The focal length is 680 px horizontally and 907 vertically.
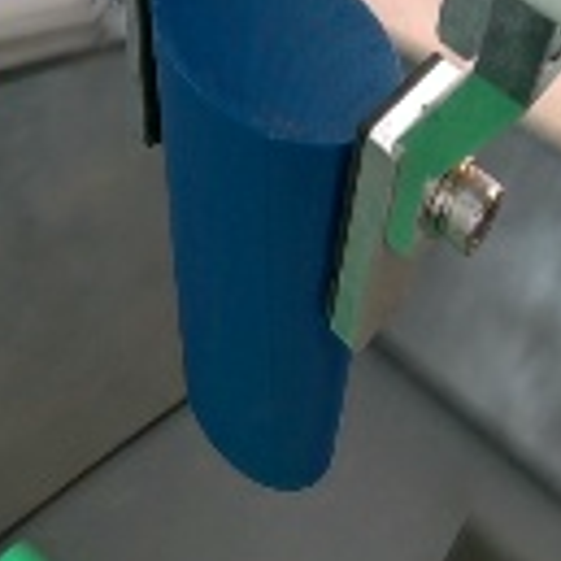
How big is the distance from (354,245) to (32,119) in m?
0.396

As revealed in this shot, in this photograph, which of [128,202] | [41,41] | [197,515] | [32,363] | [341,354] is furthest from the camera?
[41,41]

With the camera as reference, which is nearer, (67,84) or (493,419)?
(67,84)

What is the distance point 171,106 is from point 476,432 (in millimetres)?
530

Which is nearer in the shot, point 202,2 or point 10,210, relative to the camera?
point 202,2

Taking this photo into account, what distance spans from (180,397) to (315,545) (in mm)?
134

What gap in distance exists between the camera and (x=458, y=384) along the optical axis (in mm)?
611

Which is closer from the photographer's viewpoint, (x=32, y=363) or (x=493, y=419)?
(x=32, y=363)

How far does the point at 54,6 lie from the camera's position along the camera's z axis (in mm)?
1059

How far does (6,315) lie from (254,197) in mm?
359

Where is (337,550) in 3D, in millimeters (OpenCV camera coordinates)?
(40, 144, 482)

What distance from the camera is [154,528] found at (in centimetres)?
45.3

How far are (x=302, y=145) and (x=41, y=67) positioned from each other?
1.377ft

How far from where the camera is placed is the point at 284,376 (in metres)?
0.146

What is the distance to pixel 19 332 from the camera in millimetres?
437

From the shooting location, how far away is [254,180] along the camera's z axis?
0.117 metres

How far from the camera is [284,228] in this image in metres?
0.122

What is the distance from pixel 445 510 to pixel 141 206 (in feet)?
0.964

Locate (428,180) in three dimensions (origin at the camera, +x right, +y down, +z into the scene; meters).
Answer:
(0.023, -0.012, 0.111)

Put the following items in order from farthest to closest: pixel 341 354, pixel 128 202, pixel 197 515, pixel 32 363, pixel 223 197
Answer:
1. pixel 128 202
2. pixel 197 515
3. pixel 32 363
4. pixel 341 354
5. pixel 223 197

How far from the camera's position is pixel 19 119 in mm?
456

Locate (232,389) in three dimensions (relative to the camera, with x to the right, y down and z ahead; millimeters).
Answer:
(-11, 18, 151)

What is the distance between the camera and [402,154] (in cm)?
10.8
